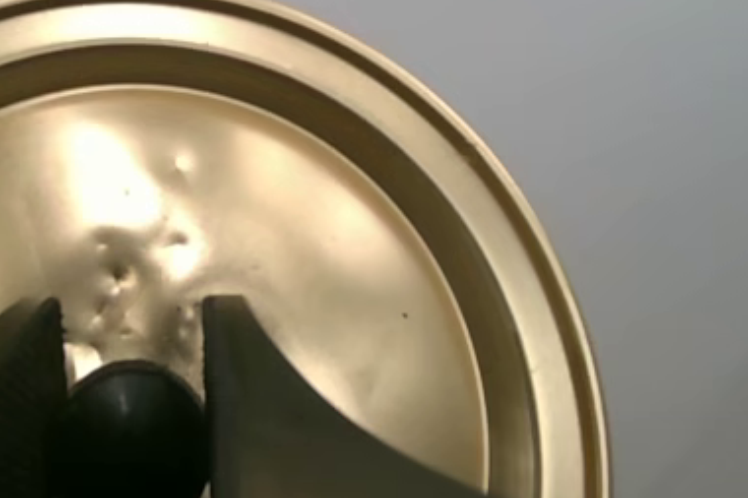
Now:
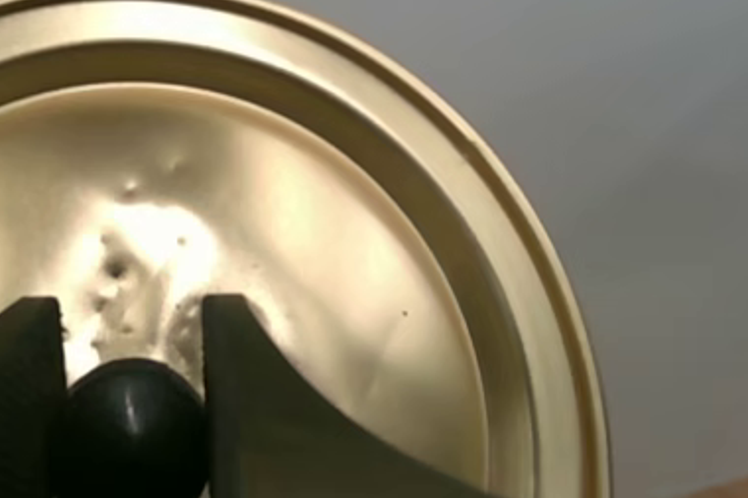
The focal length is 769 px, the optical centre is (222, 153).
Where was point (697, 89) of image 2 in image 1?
[702, 402]
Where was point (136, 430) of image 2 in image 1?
moved
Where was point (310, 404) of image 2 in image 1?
on the gripper
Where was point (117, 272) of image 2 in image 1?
moved
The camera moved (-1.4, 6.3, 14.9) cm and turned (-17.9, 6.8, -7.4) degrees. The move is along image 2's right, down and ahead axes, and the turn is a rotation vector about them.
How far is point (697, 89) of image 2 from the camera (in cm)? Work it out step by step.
In image 1: (702, 402)
Lens distortion: small
Corrected for the turn = (702, 402) rotated by (17.9, -6.8, 7.4) degrees = (544, 194)
Parallax in x = 544 − 697 = -153 px
Pixels from centre = 544 − 222 = 322 px
Depth = (focal length × move right − pixels from centre × move ahead) ÷ parallax = (769 × (-1.4) − 322 × 14.9) ÷ (-153) = (-1076.6 − 4797.8) ÷ (-153) = -5874.4 ÷ (-153) = 38.4 cm
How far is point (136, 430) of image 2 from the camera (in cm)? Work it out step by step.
In image 1: it moved, so can't triangulate
Estimated depth ≈ 11.4 cm
